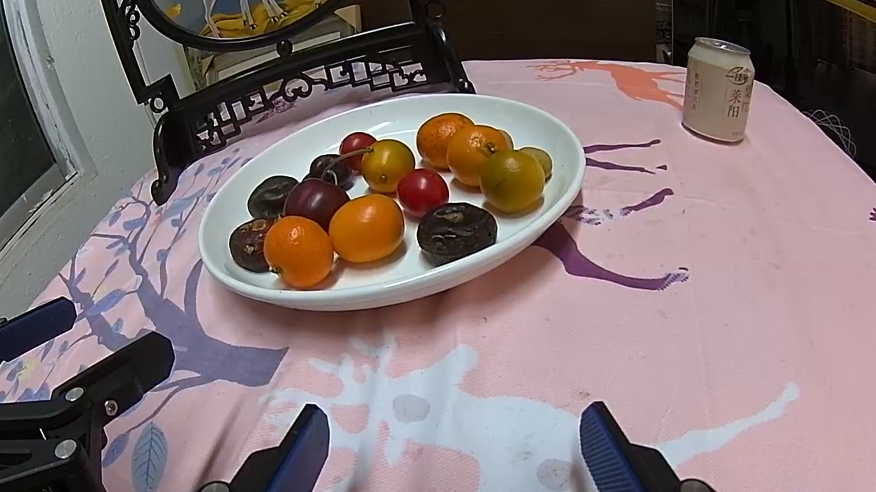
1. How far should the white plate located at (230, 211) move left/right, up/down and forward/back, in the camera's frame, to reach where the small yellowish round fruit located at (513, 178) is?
19.5 centimeters to the right / 0.2 centimeters up / 4.3 centimeters back
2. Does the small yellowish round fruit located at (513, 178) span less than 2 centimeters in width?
no
